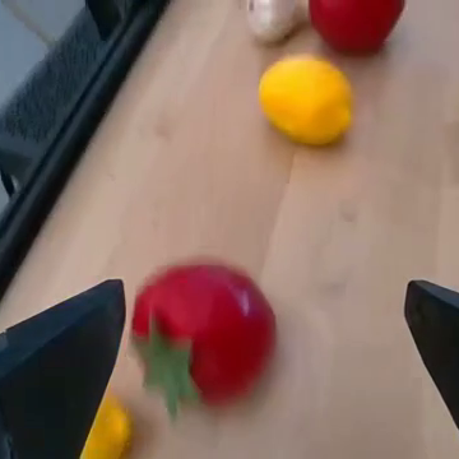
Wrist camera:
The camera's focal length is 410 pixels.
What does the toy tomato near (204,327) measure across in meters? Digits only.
0.060

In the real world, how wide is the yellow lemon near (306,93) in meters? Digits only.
0.058

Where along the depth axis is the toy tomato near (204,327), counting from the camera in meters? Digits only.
0.166

